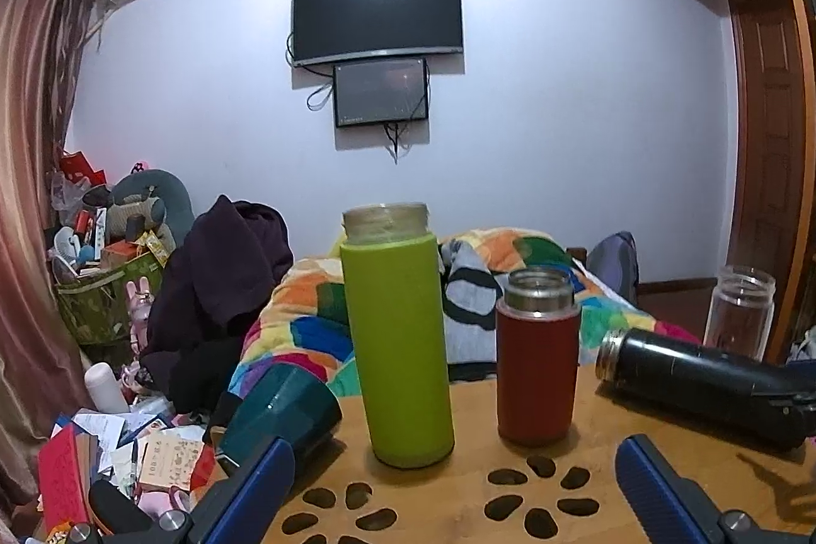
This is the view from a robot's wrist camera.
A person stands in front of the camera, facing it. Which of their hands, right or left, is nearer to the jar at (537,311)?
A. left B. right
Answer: A
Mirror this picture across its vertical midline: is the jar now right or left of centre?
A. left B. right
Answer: A
